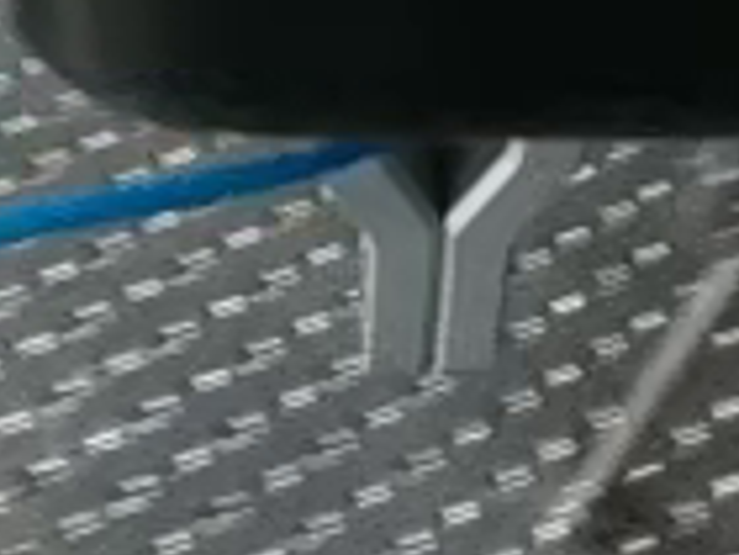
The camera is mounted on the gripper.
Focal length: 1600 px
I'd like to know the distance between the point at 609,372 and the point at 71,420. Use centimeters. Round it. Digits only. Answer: 12
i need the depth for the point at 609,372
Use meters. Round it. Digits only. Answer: 0.38
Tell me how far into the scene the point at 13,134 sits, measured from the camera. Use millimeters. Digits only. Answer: 385
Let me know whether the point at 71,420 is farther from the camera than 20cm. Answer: Yes.
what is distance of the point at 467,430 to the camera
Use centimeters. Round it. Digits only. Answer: 36
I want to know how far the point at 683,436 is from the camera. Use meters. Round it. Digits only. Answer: 0.37
